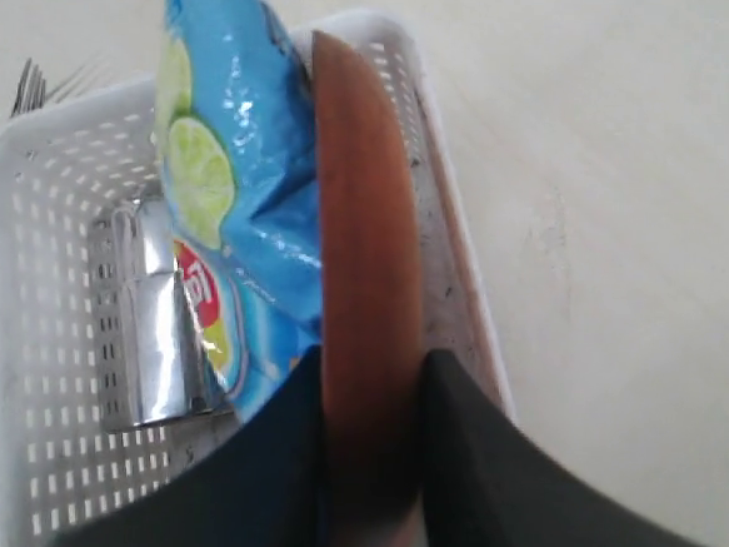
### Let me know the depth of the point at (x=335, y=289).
About 9.1 centimetres

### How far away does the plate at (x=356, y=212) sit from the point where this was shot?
About 9.3 centimetres

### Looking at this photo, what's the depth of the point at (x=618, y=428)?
About 22.7 centimetres

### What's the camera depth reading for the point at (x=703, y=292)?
About 22.7 centimetres

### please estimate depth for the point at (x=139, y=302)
About 20.8 centimetres

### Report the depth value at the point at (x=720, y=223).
About 22.9 centimetres

